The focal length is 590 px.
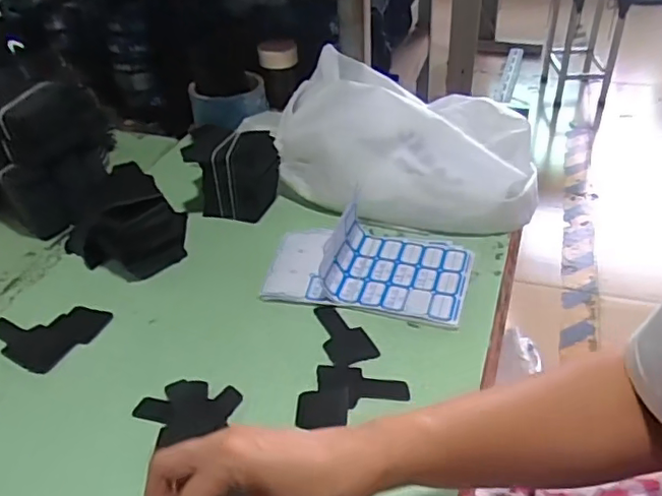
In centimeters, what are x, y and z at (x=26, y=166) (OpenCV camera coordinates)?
(-35.8, -9.7, 70.4)

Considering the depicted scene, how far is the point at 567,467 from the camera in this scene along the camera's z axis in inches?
14.71

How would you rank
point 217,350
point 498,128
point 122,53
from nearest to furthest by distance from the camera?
point 217,350 < point 498,128 < point 122,53

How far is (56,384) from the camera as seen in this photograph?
57.0cm

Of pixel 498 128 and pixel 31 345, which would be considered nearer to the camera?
pixel 31 345

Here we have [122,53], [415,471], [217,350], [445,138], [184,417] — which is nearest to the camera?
[415,471]

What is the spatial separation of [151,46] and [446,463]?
0.788 meters

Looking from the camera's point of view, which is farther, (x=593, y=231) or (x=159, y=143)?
(x=593, y=231)

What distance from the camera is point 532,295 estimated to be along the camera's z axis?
1.661m

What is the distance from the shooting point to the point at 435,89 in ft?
9.116

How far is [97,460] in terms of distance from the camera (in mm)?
513

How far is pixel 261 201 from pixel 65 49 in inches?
21.39

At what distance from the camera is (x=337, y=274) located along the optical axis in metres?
0.641

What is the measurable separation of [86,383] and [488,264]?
0.435 m

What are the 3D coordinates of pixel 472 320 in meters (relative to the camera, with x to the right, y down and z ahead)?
(0.144, 0.074, 0.603)

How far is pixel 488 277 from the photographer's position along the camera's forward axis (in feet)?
2.139

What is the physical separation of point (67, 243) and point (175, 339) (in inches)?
9.04

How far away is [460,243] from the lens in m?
0.697

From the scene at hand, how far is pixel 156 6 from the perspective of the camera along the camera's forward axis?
0.857m

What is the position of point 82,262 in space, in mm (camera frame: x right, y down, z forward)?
(-290, 17, 700)

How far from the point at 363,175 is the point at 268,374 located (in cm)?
28.4

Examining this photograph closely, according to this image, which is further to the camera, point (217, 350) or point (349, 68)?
point (349, 68)

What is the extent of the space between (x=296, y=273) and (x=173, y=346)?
0.154 metres
